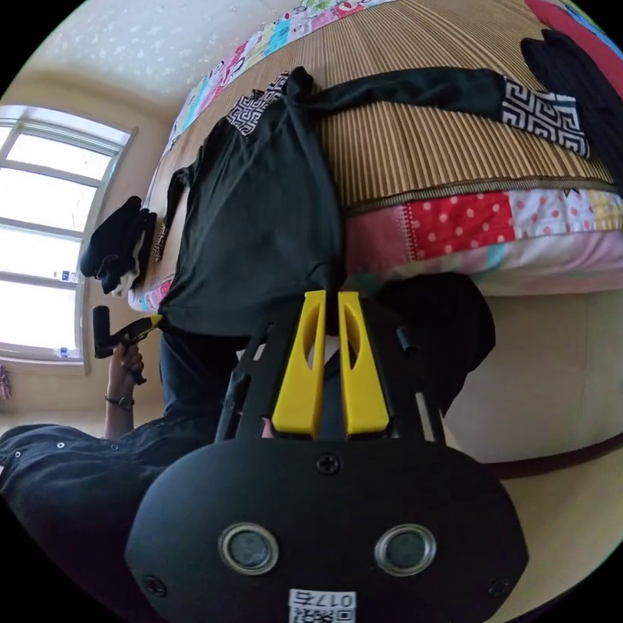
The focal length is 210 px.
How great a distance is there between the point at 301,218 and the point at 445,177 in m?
0.176

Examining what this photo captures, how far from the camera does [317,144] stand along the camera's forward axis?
0.231 meters

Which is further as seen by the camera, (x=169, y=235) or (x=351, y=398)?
(x=169, y=235)

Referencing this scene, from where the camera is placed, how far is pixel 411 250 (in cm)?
20.3

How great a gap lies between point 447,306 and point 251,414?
8.61 inches

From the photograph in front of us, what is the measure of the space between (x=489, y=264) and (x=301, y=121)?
0.323 meters

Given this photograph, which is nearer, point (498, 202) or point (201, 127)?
point (498, 202)

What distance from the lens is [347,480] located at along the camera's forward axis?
42 mm

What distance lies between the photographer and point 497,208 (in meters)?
0.142

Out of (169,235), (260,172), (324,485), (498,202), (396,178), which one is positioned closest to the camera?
(324,485)

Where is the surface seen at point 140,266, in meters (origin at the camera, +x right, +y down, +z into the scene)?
(-0.694, -0.168, 0.701)

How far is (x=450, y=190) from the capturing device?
16.0 cm

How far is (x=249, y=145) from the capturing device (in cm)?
34.5

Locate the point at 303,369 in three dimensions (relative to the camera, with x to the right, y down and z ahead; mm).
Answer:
(-3, 21, 77)

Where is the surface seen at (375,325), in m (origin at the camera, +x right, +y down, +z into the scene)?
(0.028, 0.006, 0.093)

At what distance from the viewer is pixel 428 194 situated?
172mm

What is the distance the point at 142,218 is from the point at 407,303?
3.302ft

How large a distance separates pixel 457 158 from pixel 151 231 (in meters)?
1.017

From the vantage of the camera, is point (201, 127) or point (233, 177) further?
point (201, 127)

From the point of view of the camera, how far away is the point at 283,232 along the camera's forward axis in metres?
0.275

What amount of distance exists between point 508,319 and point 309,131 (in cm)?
85.8

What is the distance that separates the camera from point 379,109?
203 millimetres

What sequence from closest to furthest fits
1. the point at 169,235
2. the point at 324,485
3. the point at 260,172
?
the point at 324,485 < the point at 260,172 < the point at 169,235
